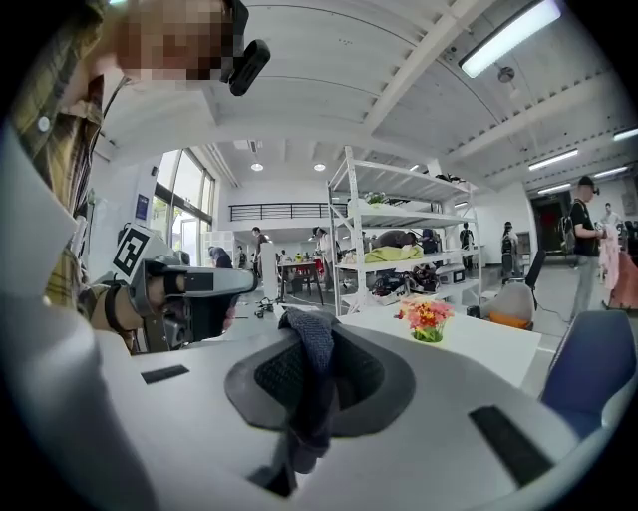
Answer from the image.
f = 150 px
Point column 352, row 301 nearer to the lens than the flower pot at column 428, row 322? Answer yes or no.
No
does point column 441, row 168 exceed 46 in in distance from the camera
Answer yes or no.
Yes
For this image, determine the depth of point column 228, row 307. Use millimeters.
Roughly 176 mm
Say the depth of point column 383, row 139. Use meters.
Roughly 1.786 m
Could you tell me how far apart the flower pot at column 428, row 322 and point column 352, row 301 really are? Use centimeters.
Roughly 106.3 cm
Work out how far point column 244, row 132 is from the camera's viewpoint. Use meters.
Roughly 1.396 m
